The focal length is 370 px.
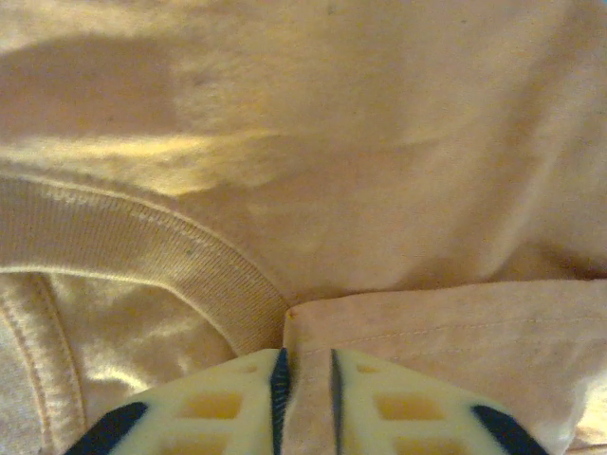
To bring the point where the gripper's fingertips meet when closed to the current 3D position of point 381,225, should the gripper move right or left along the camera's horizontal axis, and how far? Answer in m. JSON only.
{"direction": "right", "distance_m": 0.023}

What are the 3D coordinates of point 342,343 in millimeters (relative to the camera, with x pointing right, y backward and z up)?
(12, -115, -36)

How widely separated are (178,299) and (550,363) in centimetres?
12.8

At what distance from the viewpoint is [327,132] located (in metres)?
0.103

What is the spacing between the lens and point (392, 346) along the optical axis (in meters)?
0.124

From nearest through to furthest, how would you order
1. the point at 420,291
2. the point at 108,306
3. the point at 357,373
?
the point at 357,373 < the point at 108,306 < the point at 420,291

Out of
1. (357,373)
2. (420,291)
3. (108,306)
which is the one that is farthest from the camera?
(420,291)

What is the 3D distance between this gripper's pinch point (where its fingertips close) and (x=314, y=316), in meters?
0.017

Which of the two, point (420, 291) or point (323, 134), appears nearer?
point (323, 134)

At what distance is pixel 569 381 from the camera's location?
0.132 metres

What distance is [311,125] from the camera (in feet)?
0.332

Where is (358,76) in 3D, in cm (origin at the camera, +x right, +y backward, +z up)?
(1.5, -10.1, 4.1)

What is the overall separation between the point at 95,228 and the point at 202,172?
0.098 ft

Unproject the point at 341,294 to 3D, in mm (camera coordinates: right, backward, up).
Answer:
(12, -118, -21)

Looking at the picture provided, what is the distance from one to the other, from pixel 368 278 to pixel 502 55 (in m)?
0.079

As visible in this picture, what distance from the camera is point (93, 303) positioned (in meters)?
0.098

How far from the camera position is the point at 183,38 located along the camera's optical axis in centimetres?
8.7

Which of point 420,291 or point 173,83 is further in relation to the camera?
point 420,291

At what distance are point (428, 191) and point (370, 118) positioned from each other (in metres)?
0.031

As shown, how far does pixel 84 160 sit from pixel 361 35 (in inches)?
3.02

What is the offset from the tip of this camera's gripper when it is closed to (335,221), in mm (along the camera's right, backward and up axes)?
(8, -15, 32)

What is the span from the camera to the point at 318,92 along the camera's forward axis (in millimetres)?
99

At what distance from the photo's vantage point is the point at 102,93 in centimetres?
8.5

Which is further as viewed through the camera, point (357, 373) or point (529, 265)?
point (529, 265)

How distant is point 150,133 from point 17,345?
0.064m

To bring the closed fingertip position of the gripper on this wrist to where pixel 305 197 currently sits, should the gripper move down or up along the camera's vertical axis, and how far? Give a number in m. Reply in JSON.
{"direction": "up", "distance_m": 0.038}

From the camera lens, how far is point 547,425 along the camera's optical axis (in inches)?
5.14
